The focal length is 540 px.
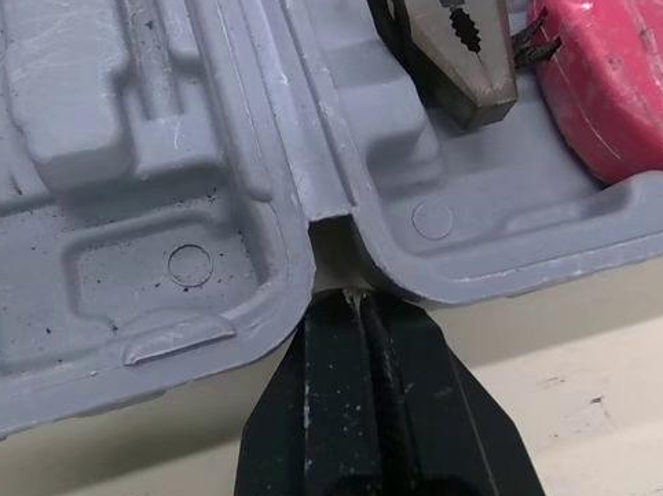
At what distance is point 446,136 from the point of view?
0.108 metres

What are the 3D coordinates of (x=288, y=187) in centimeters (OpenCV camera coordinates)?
(-0.7, -0.9, 8.5)

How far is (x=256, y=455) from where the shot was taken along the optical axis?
6.1 centimetres

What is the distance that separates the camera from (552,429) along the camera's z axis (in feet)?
0.332

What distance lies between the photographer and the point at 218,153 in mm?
93

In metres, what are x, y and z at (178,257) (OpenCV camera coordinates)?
(-0.027, 0.002, 0.093)

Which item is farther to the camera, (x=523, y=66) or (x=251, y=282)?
(x=523, y=66)

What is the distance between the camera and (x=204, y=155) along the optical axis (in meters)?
0.093

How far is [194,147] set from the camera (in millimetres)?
93

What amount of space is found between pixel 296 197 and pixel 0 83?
0.060m

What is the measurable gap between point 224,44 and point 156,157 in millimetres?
23

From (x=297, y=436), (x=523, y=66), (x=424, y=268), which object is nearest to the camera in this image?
(x=297, y=436)

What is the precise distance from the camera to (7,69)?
90mm

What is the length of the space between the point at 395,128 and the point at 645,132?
46 millimetres

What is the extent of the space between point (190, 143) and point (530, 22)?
76 mm

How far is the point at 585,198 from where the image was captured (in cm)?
10.8

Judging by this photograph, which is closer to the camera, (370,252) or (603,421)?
(370,252)

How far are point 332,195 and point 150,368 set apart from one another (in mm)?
38

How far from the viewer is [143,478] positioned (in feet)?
0.287

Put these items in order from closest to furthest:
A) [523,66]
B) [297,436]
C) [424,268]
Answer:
[297,436] < [424,268] < [523,66]

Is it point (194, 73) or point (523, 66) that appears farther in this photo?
point (523, 66)

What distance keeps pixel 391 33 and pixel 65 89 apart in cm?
6.0

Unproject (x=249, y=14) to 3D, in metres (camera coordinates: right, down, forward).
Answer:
(-0.015, -0.042, 0.096)
